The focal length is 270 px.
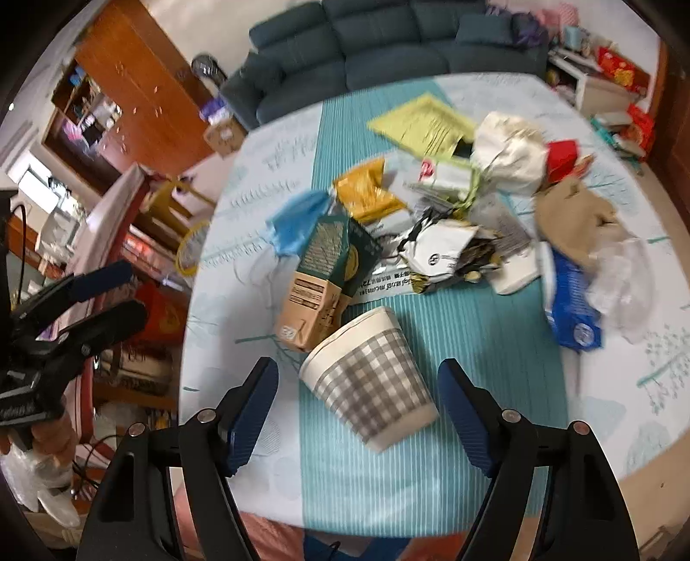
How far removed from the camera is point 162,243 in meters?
1.434

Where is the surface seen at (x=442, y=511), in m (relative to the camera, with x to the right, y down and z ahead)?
(0.079, 0.201, 0.176)

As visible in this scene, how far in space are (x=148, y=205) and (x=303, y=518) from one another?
1852 mm

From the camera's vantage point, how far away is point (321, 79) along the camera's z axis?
141.0 cm

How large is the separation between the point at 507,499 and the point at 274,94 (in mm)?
2262

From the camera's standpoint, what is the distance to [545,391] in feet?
0.621

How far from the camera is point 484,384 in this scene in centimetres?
21.1

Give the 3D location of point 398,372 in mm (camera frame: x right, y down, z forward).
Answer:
(31, 57, 189)

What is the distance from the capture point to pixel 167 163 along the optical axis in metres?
2.106

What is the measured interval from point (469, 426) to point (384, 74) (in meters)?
1.946

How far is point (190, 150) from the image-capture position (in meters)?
2.097

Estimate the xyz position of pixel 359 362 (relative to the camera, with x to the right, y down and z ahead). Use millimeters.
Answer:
(2, 49, 190)

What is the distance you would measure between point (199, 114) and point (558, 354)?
9.560 feet

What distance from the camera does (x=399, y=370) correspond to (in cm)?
19.0

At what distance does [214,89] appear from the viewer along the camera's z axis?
1688 mm

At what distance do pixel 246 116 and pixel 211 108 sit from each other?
779 mm

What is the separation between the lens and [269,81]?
147.2 centimetres
